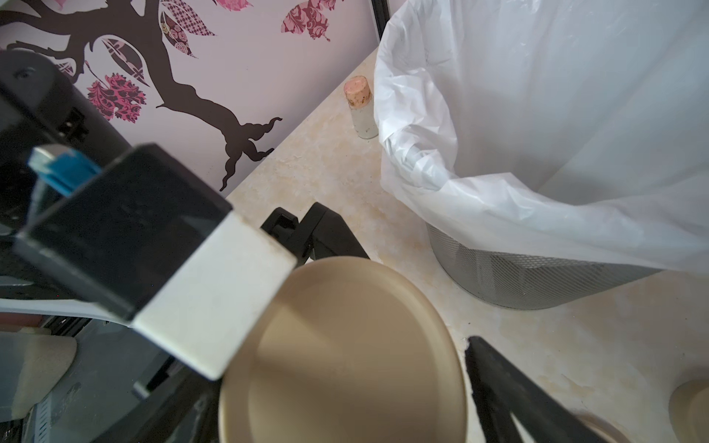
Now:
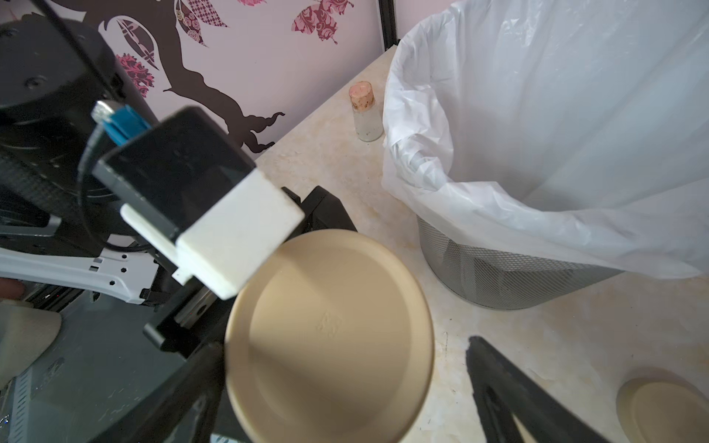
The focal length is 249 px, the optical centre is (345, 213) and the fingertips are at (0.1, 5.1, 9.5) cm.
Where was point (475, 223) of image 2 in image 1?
[487, 226]
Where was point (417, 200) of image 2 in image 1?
[418, 201]
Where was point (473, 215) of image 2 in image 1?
[484, 216]
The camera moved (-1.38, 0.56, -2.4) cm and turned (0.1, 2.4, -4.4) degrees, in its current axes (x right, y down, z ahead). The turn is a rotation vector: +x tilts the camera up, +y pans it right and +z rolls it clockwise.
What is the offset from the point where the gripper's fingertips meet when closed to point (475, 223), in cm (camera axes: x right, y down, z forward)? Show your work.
Match in image 1: (487, 226)
Lens distortion: small
Corrected for the turn = (487, 226) rotated by (-0.1, -2.4, 4.4) degrees = (472, 236)
Disparity in y = 236 − 223 = 13 px
Pixels from centre = 236 − 213 = 23 px
Depth = (focal length × move down − pixels from centre × move ahead) / disparity = (249 × 0.56 − 23 × (-2.4)) / 13 = (139.44 − (-55.2)) / 13 = 194.64 / 13 = 15.0 cm
Right of the camera = (x − centre x) × depth / focal length = (475 − 345) × 15.0 / 249 = 7.8 cm
Down from the camera = (y − centre y) × depth / focal length = (223 − 213) × 15.0 / 249 = 0.6 cm
Offset = (right, down, depth) − fingertips = (7.8, 0.6, 15.0) − (0.1, 5.1, 9.5) = (7.7, -4.5, 5.5) cm
If I closed now, would that point be between the fingertips? no
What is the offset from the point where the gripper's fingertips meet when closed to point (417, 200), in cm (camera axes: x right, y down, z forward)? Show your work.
Match in image 1: (418, 201)
Lens distortion: small
Corrected for the turn = (418, 201) rotated by (-0.1, -2.4, 4.4) degrees = (407, 207)
Disparity in x = 407 − 417 = -10 px
Pixels from centre = 407 − 345 = 62 px
Depth = (focal length × move right − pixels from centre × move ahead) / disparity = (249 × (-1.38) − 62 × (-2.4)) / (-10) = (-343.62 − (-148.8)) / (-10) = -194.82 / (-10) = 19.5 cm
Right of the camera = (x − centre x) × depth / focal length = (417 − 345) × 19.5 / 249 = 5.6 cm
Down from the camera = (y − centre y) × depth / focal length = (200 − 213) × 19.5 / 249 = -1.0 cm
Offset = (right, down, depth) − fingertips = (5.6, -1.0, 19.5) − (0.1, 5.1, 9.5) = (5.5, -6.1, 10.0) cm
If I closed now, would that point be between the fingertips? no
